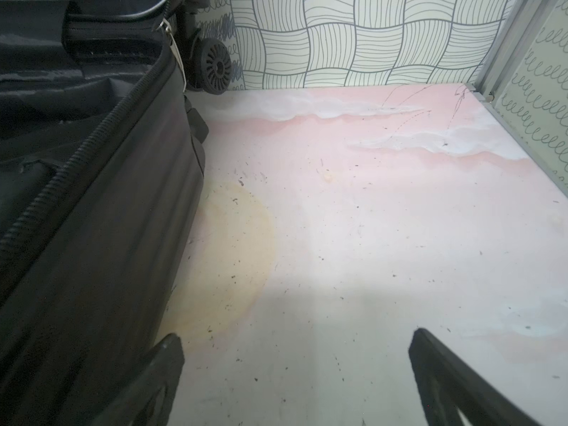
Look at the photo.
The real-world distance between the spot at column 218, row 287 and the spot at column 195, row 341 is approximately 0.04 m.
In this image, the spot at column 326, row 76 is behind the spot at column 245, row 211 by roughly 0.15 m.
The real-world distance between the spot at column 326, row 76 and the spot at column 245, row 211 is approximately 0.27 m.
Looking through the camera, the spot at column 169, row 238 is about 0.17 m away.
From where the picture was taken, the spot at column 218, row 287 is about 0.18 m away.
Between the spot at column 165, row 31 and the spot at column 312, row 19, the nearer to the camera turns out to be the spot at column 165, row 31.
